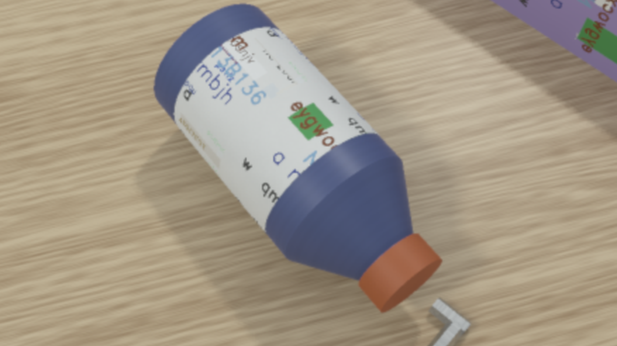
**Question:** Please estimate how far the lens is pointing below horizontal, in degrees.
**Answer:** 65

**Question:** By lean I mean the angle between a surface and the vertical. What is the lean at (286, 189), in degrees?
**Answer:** 53

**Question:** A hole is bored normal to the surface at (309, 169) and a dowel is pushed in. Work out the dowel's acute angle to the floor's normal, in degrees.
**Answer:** 15

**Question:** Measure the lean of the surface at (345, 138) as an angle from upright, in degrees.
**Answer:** 68

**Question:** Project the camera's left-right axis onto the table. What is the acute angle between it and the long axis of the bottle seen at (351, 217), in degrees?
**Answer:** 52

